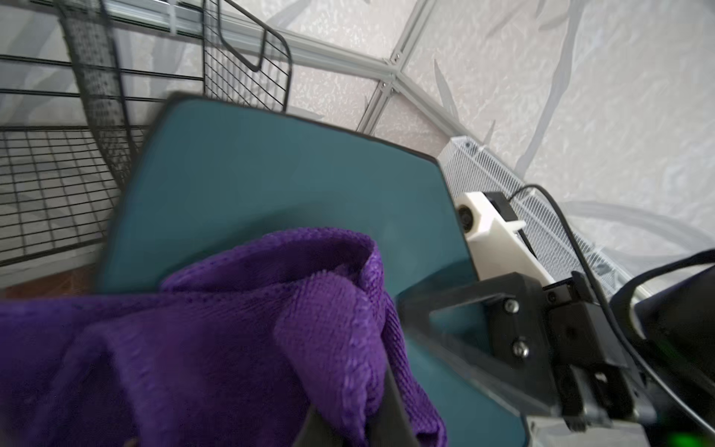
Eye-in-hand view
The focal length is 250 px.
Measured from the camera, the farther of point x=268, y=261 and point x=557, y=79 is point x=557, y=79.
Seen from the camera, point x=385, y=127 lies at a depth of 68.5 centimeters.
distance from point x=268, y=261 to point x=557, y=79 is roughly 58.4 centimeters
